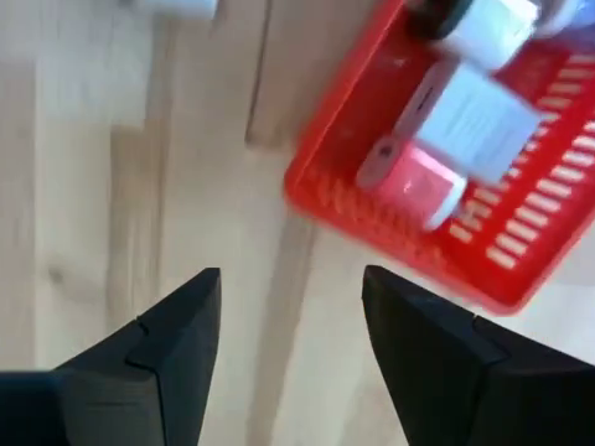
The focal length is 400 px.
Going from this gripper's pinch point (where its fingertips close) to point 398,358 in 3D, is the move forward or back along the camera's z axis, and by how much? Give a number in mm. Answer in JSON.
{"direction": "back", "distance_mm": 22}

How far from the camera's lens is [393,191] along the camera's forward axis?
0.550 feet

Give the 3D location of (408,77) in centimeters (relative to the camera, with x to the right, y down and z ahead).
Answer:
(4.8, -6.4, 18.1)

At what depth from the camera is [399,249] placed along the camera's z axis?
160 mm

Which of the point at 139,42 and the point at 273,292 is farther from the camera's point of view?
the point at 273,292

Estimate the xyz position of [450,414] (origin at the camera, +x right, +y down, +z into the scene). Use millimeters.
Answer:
(25, 32, 70)

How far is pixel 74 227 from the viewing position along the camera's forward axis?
17.6 cm

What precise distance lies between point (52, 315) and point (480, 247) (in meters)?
0.20

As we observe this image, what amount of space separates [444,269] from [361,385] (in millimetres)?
111

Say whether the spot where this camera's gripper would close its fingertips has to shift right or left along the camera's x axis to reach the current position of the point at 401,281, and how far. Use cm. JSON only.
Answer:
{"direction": "right", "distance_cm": 2.3}

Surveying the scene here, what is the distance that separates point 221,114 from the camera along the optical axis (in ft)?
0.57

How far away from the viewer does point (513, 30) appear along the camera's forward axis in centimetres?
15.2

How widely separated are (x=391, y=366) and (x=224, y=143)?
0.12 m

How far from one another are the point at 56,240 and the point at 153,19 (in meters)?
0.11

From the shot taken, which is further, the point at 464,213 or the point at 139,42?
the point at 464,213

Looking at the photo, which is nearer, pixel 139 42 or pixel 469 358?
pixel 469 358

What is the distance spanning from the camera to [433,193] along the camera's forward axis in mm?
170

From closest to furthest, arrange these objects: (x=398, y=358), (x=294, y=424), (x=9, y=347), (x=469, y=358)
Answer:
(x=469, y=358) → (x=398, y=358) → (x=9, y=347) → (x=294, y=424)

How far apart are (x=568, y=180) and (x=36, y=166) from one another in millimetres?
220

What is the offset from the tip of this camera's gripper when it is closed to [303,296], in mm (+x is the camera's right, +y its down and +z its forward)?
(2, 21, 105)

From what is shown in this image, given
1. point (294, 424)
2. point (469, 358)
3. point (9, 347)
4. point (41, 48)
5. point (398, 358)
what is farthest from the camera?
point (294, 424)

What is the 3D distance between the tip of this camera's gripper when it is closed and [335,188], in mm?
75

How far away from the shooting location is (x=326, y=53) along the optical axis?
0.576ft

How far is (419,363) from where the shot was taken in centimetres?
7.9

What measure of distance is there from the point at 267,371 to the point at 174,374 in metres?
0.17

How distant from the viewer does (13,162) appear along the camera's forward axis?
0.529 ft

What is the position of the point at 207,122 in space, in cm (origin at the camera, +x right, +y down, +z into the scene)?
(-4.0, -4.4, 17.4)
